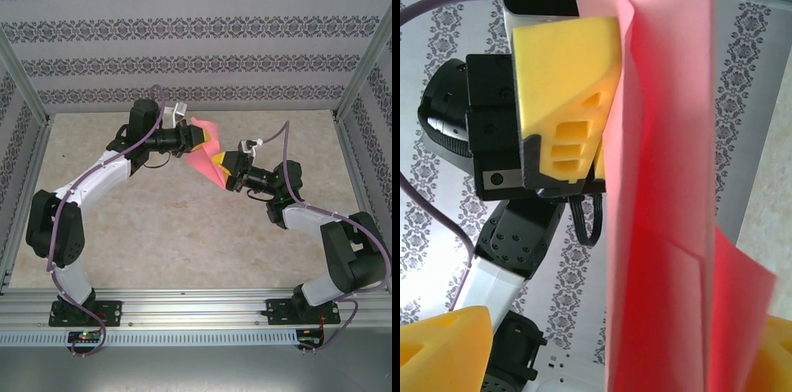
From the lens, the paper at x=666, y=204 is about 6.6cm away.
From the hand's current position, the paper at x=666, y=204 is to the right.
